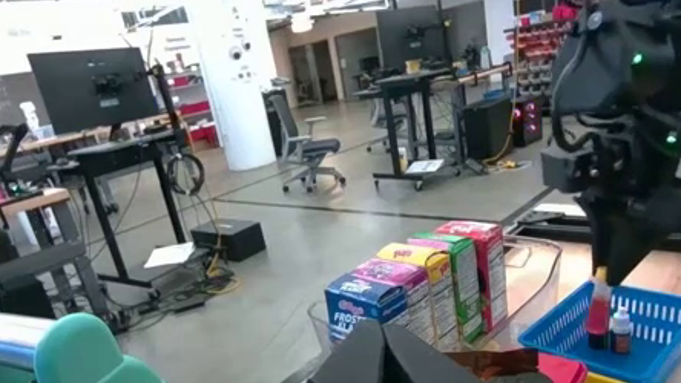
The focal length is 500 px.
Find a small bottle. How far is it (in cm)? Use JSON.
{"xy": [618, 320], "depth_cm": 48.9}
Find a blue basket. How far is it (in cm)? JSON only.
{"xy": [663, 313], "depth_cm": 47.6}
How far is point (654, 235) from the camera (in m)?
0.379
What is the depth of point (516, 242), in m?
0.763
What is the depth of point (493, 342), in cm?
56.3
